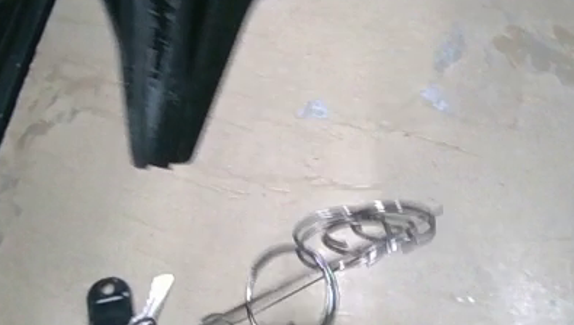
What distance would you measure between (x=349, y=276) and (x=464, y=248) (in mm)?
60

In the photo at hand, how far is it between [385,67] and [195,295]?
0.179m

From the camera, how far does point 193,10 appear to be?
0.116 meters

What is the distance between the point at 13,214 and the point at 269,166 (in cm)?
14.1

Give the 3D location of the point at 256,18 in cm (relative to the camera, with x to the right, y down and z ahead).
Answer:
(-2.0, -9.1, 41.2)

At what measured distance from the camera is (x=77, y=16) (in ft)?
1.373

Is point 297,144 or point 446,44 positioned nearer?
point 297,144

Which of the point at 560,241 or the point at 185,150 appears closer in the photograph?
the point at 185,150

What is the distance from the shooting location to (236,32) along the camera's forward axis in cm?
12.0

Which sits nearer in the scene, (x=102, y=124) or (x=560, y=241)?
(x=560, y=241)

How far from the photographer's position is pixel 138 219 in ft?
1.087

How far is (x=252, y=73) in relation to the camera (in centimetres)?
38.7

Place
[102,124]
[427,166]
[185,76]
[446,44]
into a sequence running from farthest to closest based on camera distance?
[446,44], [102,124], [427,166], [185,76]

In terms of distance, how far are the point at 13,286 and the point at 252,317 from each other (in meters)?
0.125

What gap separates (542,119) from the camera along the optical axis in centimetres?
36.1

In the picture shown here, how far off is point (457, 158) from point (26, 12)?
11.34 inches

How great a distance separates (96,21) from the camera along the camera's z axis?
1.363ft

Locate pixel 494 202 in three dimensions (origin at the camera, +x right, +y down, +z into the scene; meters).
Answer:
(0.108, 0.021, 0.331)

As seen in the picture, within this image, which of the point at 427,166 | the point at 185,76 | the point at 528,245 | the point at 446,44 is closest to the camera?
the point at 185,76

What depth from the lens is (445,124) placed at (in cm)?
36.1

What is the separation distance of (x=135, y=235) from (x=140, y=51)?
0.221 m

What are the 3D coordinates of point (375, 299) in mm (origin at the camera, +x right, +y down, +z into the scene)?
(43, 67, 303)

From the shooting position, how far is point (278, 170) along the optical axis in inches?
13.64
